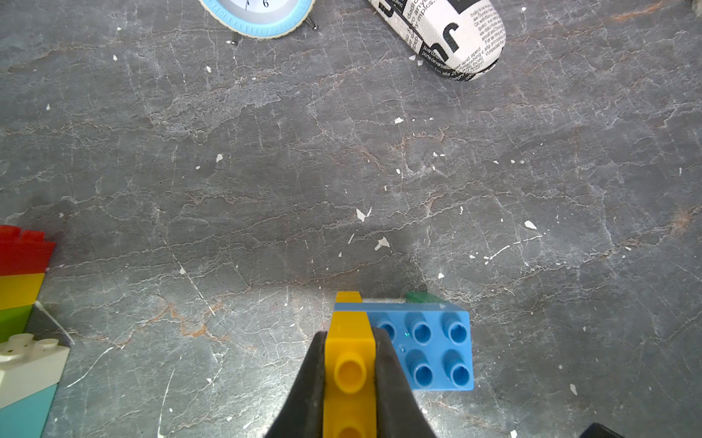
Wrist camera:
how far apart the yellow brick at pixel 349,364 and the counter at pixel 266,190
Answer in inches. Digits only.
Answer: 5.2
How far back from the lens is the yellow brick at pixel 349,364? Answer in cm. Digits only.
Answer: 6.9
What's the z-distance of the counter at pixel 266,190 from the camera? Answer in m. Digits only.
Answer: 0.175
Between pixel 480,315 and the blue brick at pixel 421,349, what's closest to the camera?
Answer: blue brick at pixel 421,349
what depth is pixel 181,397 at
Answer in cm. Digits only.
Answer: 15.3
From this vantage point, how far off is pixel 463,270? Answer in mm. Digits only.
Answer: 172
